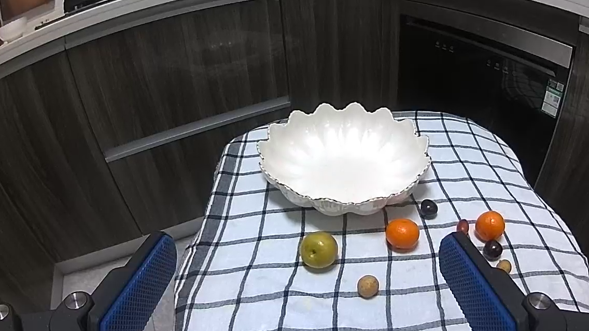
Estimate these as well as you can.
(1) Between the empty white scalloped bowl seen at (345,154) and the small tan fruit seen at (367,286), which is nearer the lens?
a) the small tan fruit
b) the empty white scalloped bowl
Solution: a) the small tan fruit
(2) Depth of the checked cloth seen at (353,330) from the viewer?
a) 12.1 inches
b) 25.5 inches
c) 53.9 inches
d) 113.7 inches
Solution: a) 12.1 inches
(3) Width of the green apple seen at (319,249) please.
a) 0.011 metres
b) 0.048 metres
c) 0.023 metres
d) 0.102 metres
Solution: b) 0.048 metres
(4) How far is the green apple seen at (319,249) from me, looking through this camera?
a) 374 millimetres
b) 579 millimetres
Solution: a) 374 millimetres
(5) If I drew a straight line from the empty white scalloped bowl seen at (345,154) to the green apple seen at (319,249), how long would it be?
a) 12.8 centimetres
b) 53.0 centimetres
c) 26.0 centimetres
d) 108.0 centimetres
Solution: c) 26.0 centimetres
